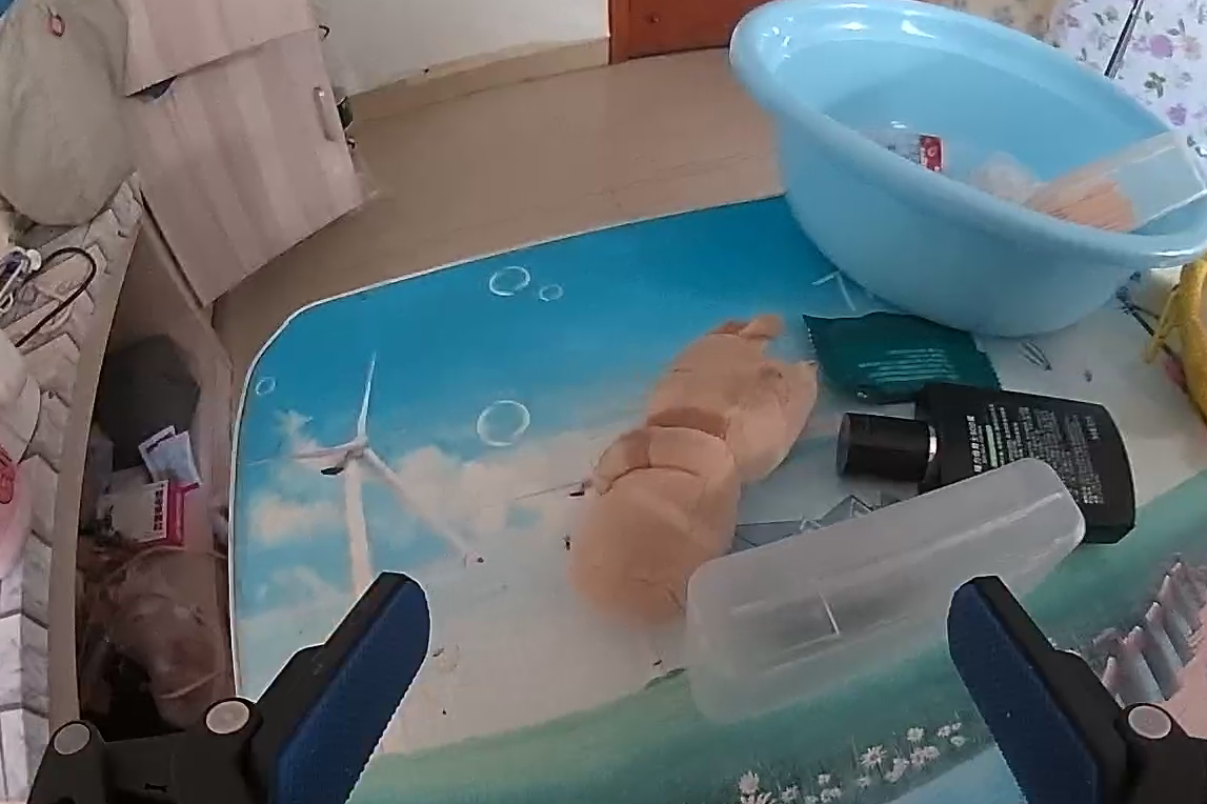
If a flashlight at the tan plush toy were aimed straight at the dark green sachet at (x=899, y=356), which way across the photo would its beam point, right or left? right
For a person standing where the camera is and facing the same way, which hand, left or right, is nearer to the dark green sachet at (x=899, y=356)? right
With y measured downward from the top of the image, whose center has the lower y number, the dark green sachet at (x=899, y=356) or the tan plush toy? the dark green sachet
